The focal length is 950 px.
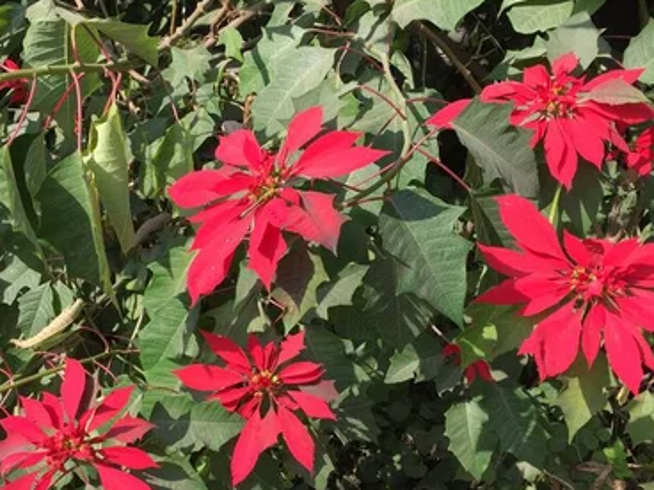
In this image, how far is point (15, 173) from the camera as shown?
3.22ft

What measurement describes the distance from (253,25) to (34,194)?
672 mm

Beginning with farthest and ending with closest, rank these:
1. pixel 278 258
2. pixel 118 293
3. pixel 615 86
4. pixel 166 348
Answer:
pixel 118 293 → pixel 166 348 → pixel 615 86 → pixel 278 258

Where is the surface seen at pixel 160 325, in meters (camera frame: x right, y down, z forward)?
(-0.19, 0.09, 1.08)

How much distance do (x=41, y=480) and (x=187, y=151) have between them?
15.2 inches

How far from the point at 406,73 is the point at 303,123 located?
346 mm

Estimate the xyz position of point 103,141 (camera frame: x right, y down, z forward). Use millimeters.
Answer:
(-208, -97, 882)

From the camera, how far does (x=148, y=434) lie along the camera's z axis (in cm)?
112

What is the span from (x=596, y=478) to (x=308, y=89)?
936 millimetres

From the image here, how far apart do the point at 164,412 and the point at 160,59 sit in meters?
0.51

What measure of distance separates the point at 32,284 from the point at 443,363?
0.55 meters

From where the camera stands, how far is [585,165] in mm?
985

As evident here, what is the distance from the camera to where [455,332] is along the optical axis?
1.29 meters

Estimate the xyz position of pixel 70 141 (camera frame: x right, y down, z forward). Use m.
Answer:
(-0.28, -0.11, 1.04)

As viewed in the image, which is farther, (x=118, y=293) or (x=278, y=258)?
(x=118, y=293)

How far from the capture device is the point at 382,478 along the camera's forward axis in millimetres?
1891

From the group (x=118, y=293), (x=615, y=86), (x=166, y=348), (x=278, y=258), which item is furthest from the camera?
(x=118, y=293)

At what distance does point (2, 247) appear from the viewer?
122 cm

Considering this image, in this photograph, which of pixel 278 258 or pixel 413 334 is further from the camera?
pixel 413 334

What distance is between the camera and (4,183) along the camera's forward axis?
3.09 feet

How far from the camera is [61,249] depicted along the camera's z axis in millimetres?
915

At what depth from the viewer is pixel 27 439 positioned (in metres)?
1.00

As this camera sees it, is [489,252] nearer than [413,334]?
Yes
